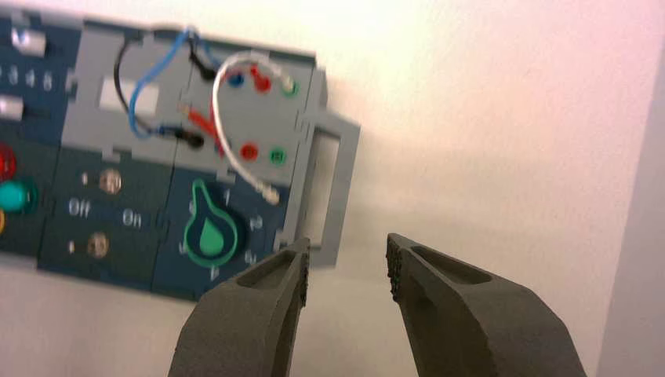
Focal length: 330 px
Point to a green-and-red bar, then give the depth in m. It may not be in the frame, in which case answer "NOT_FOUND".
NOT_FOUND
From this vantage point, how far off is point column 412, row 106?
About 0.353 m.
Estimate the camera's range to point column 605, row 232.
I'd estimate 0.344 m.
